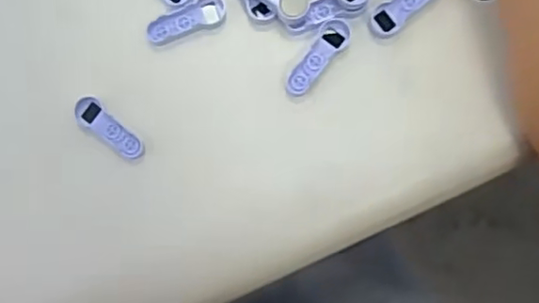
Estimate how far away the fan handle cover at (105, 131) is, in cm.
35.7
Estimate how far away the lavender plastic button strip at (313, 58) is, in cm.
34.5
